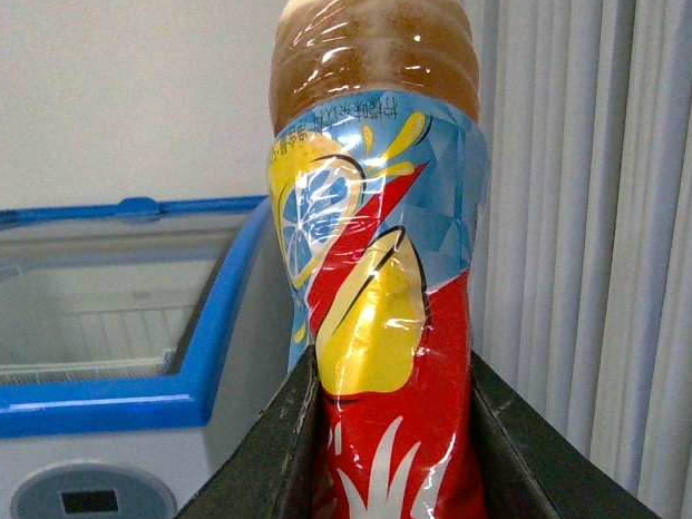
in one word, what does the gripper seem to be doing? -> holding
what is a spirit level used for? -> it's used to check whether a surface is perfectly horizontal or vertical.
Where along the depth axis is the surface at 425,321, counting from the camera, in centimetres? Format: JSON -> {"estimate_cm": 7.6}
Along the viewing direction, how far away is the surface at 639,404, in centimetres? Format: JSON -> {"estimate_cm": 40.6}
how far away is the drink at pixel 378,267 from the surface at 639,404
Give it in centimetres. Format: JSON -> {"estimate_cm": 44.4}
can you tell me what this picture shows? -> a dark gripper has a bottle of brownish drink with a colorful label between its fingers, with a freezer-like box and a pale pleated curtain behind it.
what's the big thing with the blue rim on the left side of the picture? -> it looks like a chest freezer with a clear lid.
